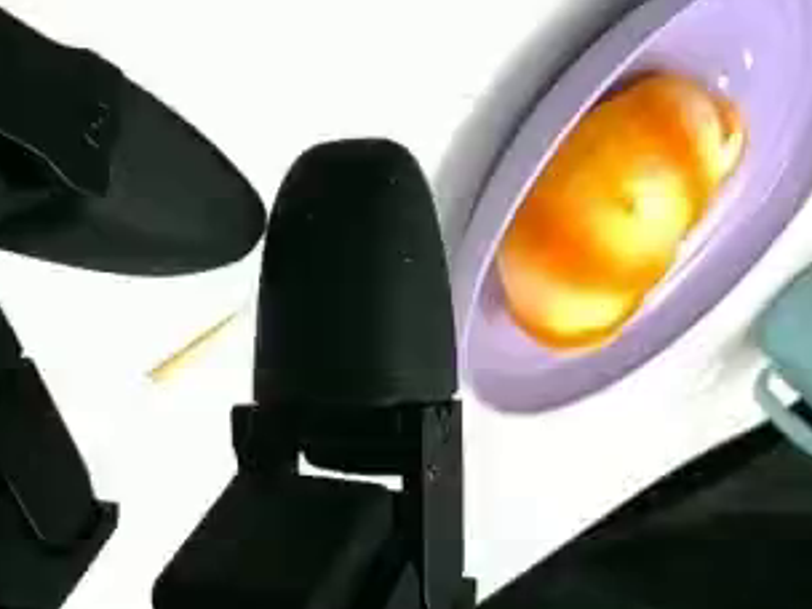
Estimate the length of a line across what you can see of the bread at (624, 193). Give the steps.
Actual size ≈ 9.8 cm
Edges: (529, 337), (698, 84)
Apparent size = √((698 − 529)² + (337 − 84)²) = 304 px
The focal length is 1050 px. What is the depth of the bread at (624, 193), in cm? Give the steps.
Distance from the camera = focal length × actual size / apparent size = 1050 × 9.8 / 304 = 33.8 cm
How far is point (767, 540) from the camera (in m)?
1.04
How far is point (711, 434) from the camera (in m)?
0.67
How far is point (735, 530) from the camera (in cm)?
105.2
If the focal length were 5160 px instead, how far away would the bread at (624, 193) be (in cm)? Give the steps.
Distance from the camera = focal length × actual size / apparent size = 5160 × 9.8 / 304 = 166.3 cm
